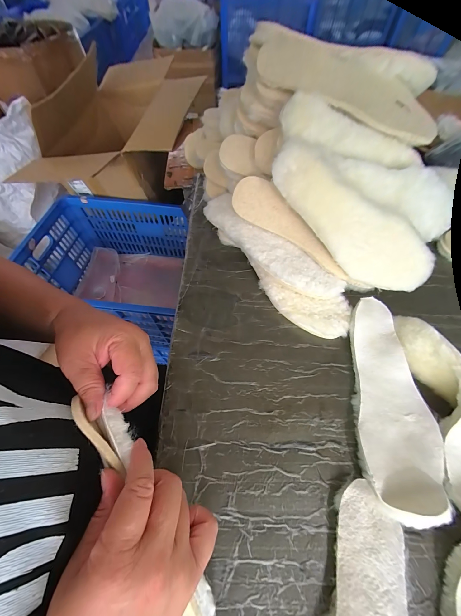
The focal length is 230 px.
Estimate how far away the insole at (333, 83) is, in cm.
33.0
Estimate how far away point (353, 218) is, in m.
0.321
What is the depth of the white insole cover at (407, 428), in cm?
30.3
